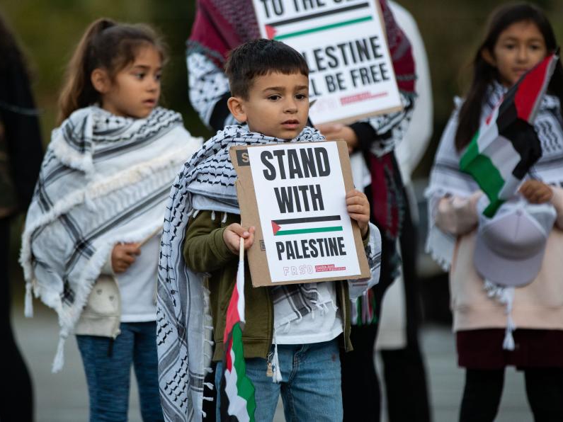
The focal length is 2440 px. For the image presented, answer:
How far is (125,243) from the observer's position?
9390mm

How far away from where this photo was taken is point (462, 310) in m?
10.3

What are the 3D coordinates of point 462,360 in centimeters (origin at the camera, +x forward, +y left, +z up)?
(1024, -76, -63)

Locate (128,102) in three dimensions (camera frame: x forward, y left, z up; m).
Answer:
(9.64, 0.60, 0.43)

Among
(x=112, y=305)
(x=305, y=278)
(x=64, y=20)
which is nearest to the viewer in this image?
(x=305, y=278)

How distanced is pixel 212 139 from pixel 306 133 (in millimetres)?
317

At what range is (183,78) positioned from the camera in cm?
3487

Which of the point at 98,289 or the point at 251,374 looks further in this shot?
the point at 98,289

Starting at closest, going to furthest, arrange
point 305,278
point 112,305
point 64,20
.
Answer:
1. point 305,278
2. point 112,305
3. point 64,20

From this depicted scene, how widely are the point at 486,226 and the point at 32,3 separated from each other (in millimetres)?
25188

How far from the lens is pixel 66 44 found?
33.9m

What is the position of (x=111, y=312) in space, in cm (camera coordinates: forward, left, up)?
(930, 65, -39)

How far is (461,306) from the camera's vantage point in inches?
406

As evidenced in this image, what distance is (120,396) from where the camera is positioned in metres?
9.32

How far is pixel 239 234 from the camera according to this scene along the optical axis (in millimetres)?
7371

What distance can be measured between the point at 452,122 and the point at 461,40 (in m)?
25.2

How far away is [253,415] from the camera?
733 cm

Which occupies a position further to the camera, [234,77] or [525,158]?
[525,158]

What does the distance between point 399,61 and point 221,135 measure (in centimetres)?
219

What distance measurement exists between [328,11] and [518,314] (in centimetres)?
152

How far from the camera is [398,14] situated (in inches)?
457

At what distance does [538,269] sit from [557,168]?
1.56ft

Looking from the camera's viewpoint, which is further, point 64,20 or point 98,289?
point 64,20
